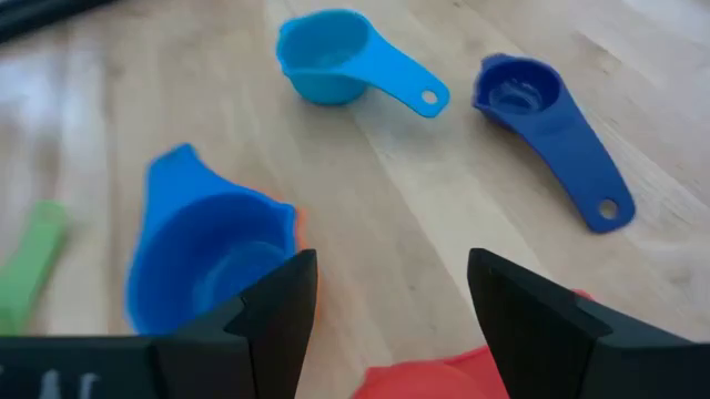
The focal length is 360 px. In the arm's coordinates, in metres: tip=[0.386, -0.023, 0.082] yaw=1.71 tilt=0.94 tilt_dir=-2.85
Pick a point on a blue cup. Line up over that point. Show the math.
Blue cup: pixel (338, 33)
Going straight down, the gripper lands at: (411, 327)
Gap right in the image ≈ -0.036 m
Gap up in the image ≈ 0.207 m
Image right, in the arm's axes = (cos(yaw), sin(yaw)) = (cos(1.71), sin(1.71)) = (-0.139, 0.990)
Image up, in the arm's axes = (-sin(yaw), cos(yaw)) = (-0.990, -0.139)
Move = gap right × image right + gap up × image up = -0.036 × (-0.139, 0.990) + 0.207 × (-0.990, -0.139) = (-0.200, -0.064) m
Target = tip + move = (0.386, -0.023) + (-0.200, -0.064) = (0.186, -0.087) m
Length of the move = √((-0.200)² + (-0.064)²) = 0.210 m
Already lined up (within 0.02 m)? 0.210 ≥ 0.02, so no
